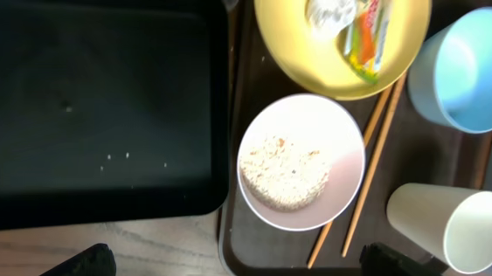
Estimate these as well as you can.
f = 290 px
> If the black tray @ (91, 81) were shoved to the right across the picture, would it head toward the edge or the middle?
the middle
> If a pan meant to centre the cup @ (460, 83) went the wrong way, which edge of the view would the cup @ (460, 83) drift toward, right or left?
right
